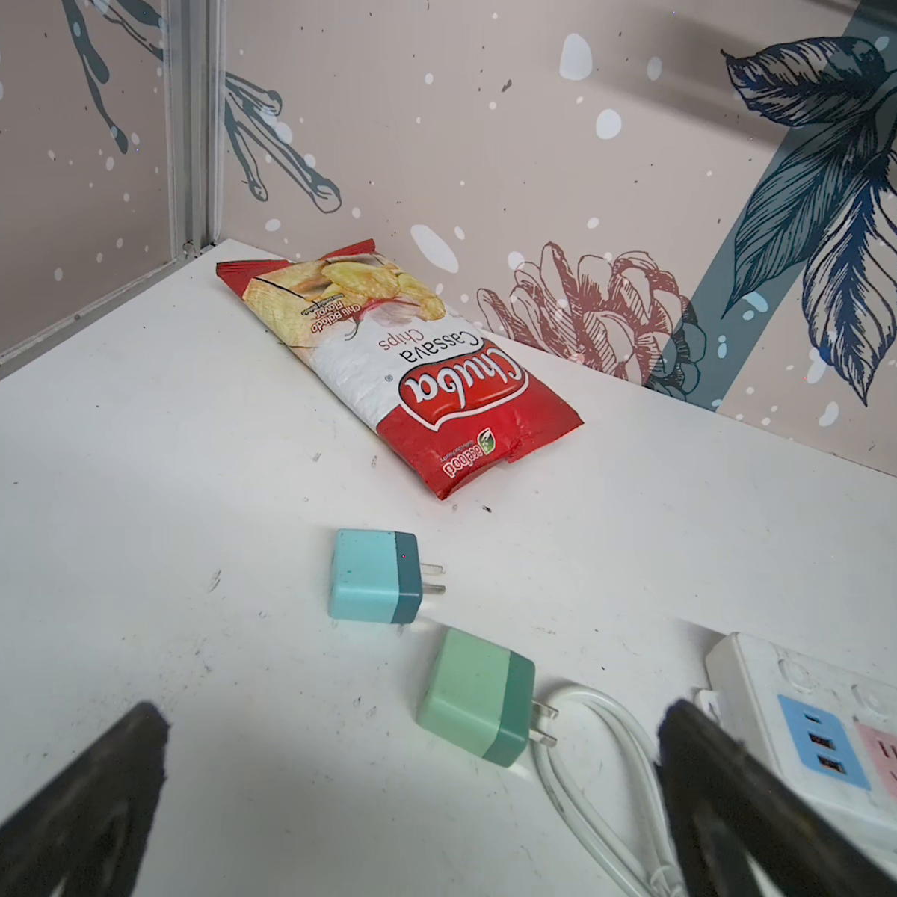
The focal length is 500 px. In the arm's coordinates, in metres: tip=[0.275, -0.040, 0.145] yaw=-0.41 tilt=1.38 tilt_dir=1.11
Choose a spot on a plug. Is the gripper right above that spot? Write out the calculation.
Plug: at (379, 587)
Spot straight below the gripper: below the picture
Gap right in the picture: about 0.017 m
Gap up in the picture: about 0.112 m
Picture right, in the arm's axes = (cos(yaw), sin(yaw)) = (cos(-0.41), sin(-0.41)) = (0.917, -0.399)
Picture up, in the arm's axes = (-sin(yaw), cos(yaw)) = (0.399, 0.917)
Move = gap right * picture right + gap up * picture up = 0.017 * (0.917, -0.399) + 0.112 * (0.399, 0.917) = (0.060, 0.096) m
Target = tip + move = (0.275, -0.040) + (0.060, 0.096) = (0.335, 0.056) m
Distance to move = sqrt(0.060^2 + 0.096^2) = 0.113 m
Lined up (within 0.02 m)? 0.113 >= 0.02, so no
